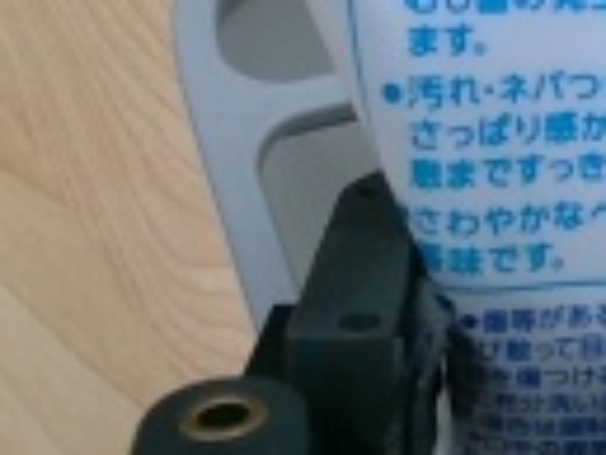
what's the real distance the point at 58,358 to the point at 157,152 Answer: 62 millimeters.
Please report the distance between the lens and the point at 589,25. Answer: 71 millimeters.
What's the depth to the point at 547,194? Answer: 76 millimeters.
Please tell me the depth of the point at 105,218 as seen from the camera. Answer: 269 millimeters.
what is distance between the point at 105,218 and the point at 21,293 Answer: 27 millimeters.
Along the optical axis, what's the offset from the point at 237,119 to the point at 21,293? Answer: 126 millimeters.
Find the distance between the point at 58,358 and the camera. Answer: 247 millimeters.
